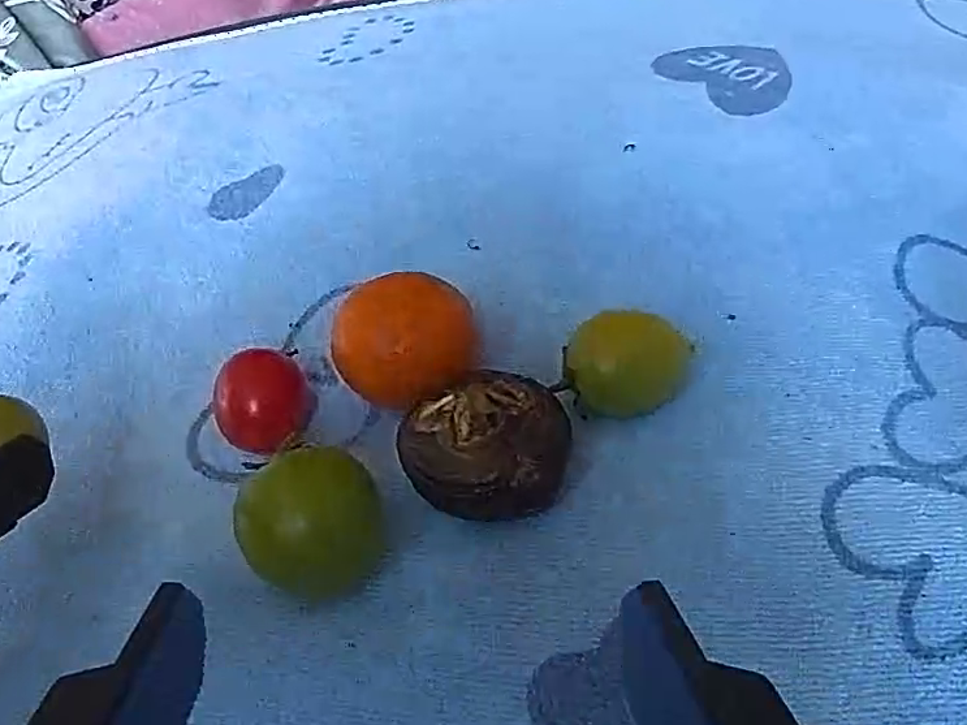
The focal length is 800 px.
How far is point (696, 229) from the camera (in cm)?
24.3
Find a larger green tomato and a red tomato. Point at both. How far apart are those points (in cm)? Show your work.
Larger green tomato: pixel (307, 516), depth ≈ 17.2 cm
Red tomato: pixel (264, 397), depth ≈ 20.9 cm
Gap across the image ≈ 3.0 cm
Depth gap = 20.9 − 17.2 = 3.7 cm
Distance = √(gap across the image² + depth gap²) = √(3.0² + 3.7²) = 4.8 cm
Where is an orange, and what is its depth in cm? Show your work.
Position in the image: (401, 327)
Edge pixels: (337, 369), (469, 303)
Size in pixels = √((469 − 337)² + (369 − 303)²) = 148 px
Physical size ≈ 3.9 cm
Depth = focal length × physical size ÷ size in pixels = 800 × 3.9 ÷ 148 = 21.1 cm
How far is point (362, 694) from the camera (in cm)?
16.7
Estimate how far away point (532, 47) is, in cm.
37.0
